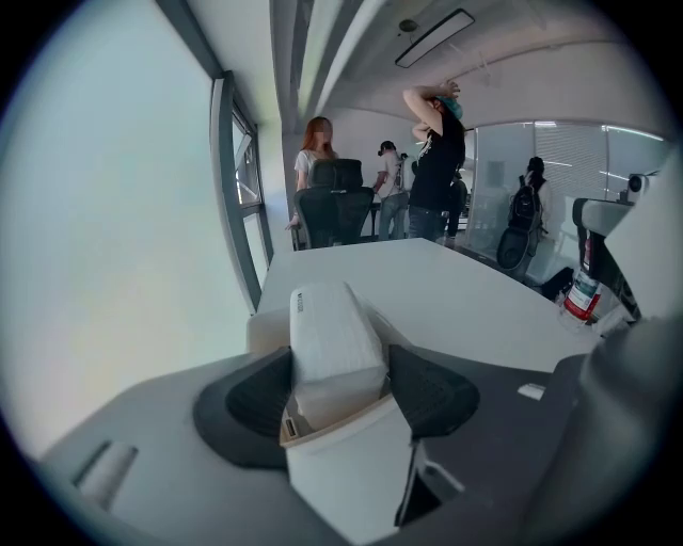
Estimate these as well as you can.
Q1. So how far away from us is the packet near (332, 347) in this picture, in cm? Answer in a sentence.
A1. Relative to the camera, the packet near (332, 347) sits at a depth of 8.5 cm.

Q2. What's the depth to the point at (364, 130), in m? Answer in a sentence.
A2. The point at (364, 130) lies at roughly 2.349 m from the camera.

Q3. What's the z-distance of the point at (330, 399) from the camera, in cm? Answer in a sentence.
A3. The point at (330, 399) has a depth from the camera of 7.8 cm.

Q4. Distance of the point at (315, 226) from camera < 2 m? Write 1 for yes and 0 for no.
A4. 1

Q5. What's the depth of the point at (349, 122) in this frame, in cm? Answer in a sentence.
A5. The camera sees the point at (349, 122) at a depth of 222.9 cm.

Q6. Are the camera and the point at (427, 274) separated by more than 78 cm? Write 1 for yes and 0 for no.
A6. 0

